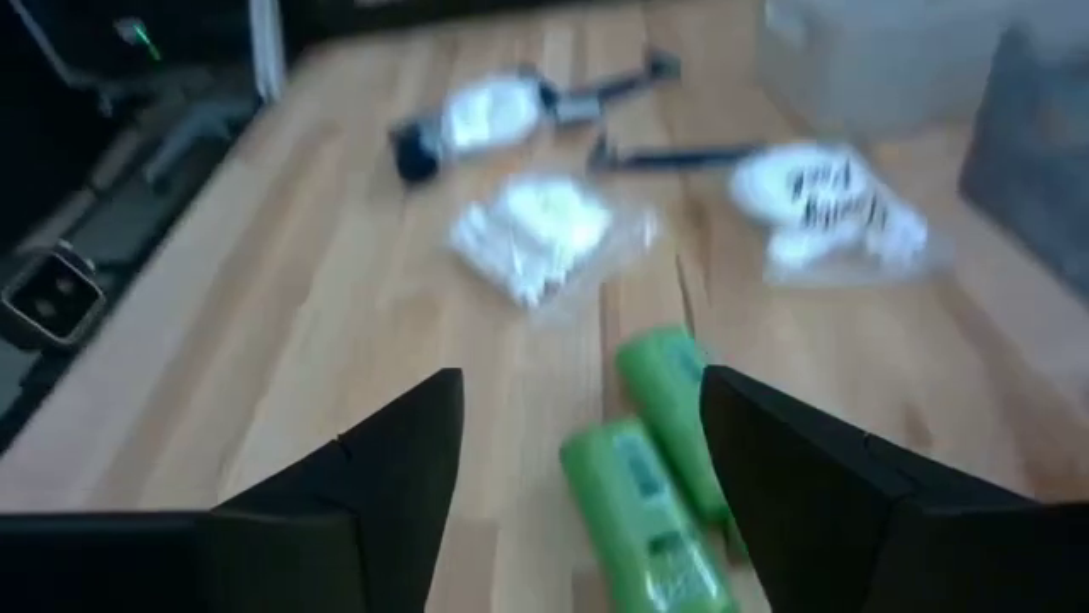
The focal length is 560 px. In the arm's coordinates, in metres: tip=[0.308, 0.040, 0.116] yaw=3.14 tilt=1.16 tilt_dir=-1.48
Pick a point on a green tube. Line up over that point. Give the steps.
Green tube: pixel (655, 559)
Where the gripper would land: (639, 583)
Offset right in the image ≈ 0.006 m
Offset up in the image ≈ 0.006 m
Image right, in the arm's axes = (cos(yaw), sin(yaw)) = (cos(3.14), sin(3.14)) = (-1.000, 0.002)
Image up, in the arm's axes = (-sin(yaw), cos(yaw)) = (-0.002, -1.000)
Move = offset right · image right + offset up · image up = 0.006 · (-1.000, 0.002) + 0.006 · (-0.002, -1.000) = (-0.006, -0.006) m
New position = tip + move = (0.308, 0.040) + (-0.006, -0.006) = (0.302, 0.034) m
Distance to move = √((-0.006)² + (-0.006)²) = 0.008 m
Lined up already (within 0.02 m)? 0.008 < 0.02, so yes
